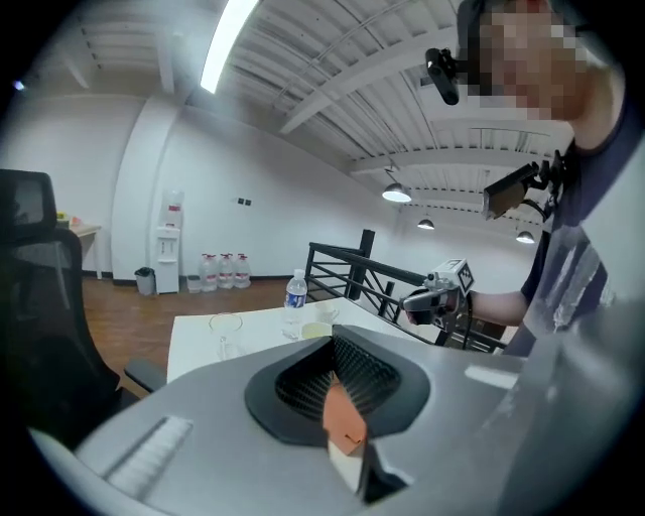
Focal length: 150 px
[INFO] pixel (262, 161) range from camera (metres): 2.19
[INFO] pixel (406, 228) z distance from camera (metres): 5.20
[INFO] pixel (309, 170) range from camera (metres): 2.77
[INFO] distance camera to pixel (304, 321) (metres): 0.57
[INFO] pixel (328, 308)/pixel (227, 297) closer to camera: pixel (328, 308)
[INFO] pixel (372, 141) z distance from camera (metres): 2.39
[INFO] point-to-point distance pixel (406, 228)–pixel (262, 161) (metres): 5.03
